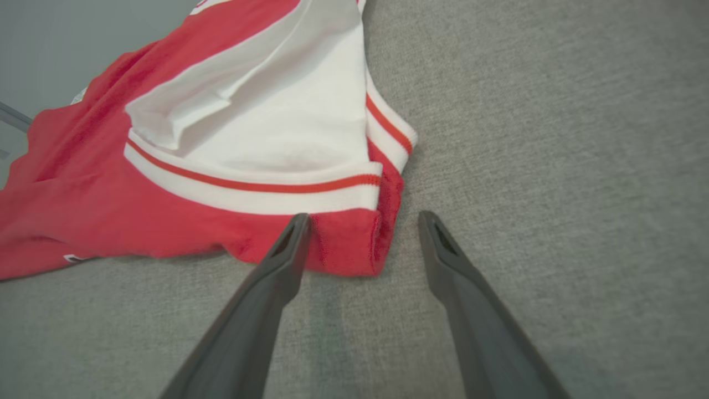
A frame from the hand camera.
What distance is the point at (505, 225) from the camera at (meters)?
0.090 meters
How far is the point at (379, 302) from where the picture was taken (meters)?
0.095 meters
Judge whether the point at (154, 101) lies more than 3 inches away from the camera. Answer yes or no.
Yes
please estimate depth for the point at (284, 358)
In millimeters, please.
100 millimeters
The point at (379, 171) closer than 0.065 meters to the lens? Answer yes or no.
No
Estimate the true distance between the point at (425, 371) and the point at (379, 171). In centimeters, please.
6.8 centimeters
